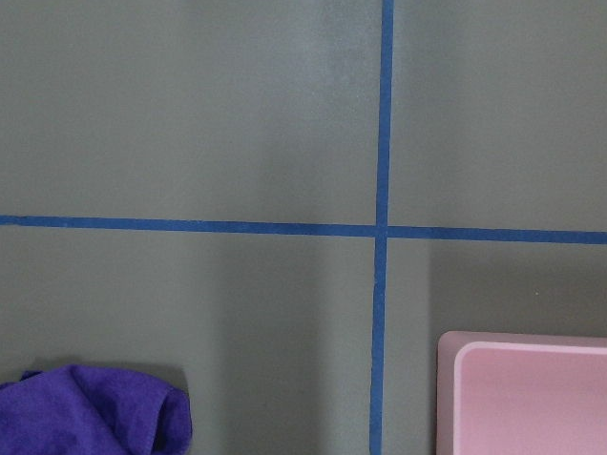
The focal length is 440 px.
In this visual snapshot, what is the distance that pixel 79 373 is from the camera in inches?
15.35

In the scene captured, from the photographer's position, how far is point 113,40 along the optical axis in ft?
1.368

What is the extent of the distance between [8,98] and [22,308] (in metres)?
0.203

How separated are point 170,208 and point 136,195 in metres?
0.035

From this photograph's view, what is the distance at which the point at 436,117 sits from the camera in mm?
377

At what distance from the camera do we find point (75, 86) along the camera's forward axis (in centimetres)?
41.8

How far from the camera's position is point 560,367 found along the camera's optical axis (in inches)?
13.66

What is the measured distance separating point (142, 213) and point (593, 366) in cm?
39.7

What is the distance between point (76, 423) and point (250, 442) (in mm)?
148

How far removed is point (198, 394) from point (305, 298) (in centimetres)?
12.7

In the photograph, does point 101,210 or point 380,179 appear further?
point 101,210

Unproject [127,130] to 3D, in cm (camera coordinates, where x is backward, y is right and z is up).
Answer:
(-40.9, -16.3, 9.0)

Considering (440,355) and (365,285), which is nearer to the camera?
(440,355)

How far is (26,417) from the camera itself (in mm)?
386

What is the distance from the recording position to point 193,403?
38.7cm

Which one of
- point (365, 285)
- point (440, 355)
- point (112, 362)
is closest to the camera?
point (440, 355)

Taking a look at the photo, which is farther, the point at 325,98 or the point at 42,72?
the point at 42,72

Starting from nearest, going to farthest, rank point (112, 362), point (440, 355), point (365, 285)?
1. point (440, 355)
2. point (365, 285)
3. point (112, 362)

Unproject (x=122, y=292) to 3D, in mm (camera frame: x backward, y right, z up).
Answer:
(-400, -164, -59)

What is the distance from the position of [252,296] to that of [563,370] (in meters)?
0.258

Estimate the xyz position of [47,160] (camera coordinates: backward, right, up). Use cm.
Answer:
(-41.7, -24.2, 6.3)

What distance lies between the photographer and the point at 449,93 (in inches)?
14.86

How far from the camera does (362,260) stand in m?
0.377
